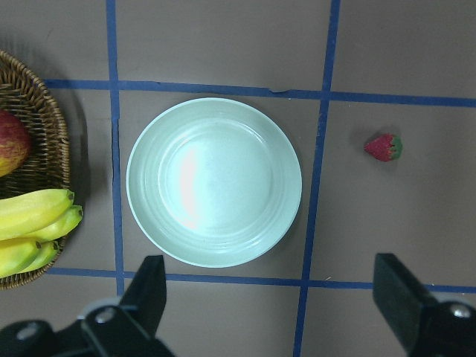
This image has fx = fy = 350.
[request] What is the separation between the fingertips and the round pale mint-green plate @ 213,178? Roughly is fine. Tell me briefly.
[reply] The fingertips are 257 millimetres from the round pale mint-green plate @ 213,178.
[request] What is the separation between the fingertips and the basket @ 25,97? Roughly is fine. Tell me briefly.
[reply] The fingertips are 361 millimetres from the basket @ 25,97.
